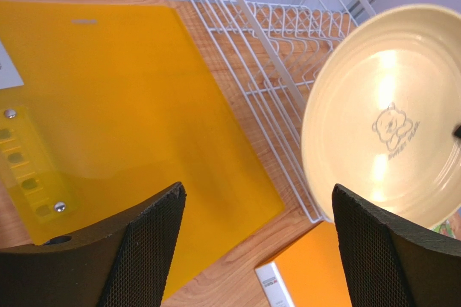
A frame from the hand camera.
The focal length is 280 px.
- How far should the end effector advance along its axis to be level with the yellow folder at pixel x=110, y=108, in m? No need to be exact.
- 0.13 m along the approach axis.
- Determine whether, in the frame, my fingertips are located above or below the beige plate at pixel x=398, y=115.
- The fingertips appear below the beige plate at pixel x=398, y=115 in the frame.
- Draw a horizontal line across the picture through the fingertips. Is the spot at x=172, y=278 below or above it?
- The spot at x=172, y=278 appears below the fingertips in the picture.
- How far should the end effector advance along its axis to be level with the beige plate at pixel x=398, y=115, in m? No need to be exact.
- 0.11 m along the approach axis.
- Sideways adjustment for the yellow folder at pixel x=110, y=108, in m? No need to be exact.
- About 0.15 m left.
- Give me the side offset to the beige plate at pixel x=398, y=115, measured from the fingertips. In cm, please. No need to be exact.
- From here, 13 cm right.
